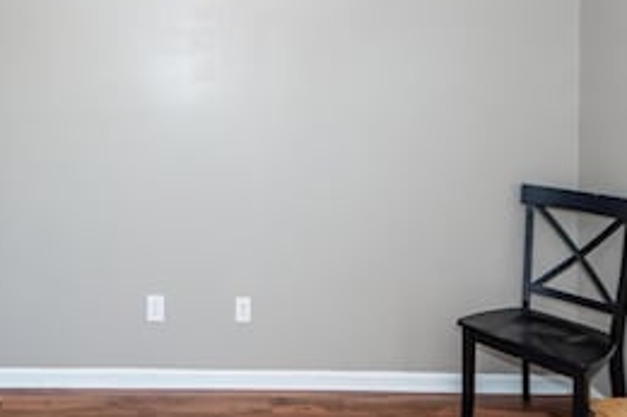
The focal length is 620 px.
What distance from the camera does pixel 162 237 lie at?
9.36 ft

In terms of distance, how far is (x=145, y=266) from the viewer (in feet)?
9.39

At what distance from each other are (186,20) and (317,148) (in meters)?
0.83

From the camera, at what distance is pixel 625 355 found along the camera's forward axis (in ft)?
9.58

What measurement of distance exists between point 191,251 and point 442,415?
4.13 feet

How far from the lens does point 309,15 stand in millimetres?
2769

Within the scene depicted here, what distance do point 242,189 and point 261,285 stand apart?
0.45m

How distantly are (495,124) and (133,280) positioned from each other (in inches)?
70.9

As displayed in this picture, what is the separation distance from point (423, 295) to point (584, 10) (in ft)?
4.81

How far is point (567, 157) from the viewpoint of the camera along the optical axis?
309 centimetres

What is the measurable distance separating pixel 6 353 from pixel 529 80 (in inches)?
106

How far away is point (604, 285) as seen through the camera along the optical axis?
2.96m

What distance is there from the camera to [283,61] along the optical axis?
2.79 metres

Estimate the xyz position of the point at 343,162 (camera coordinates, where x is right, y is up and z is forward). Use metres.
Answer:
(0.11, 0.23, 2.93)

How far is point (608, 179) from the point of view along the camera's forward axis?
2.90 metres

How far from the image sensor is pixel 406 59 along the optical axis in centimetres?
288

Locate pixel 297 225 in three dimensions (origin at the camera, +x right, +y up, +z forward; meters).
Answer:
(-0.10, -0.06, 2.95)

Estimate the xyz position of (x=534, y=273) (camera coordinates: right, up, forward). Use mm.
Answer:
(945, -255, 3141)
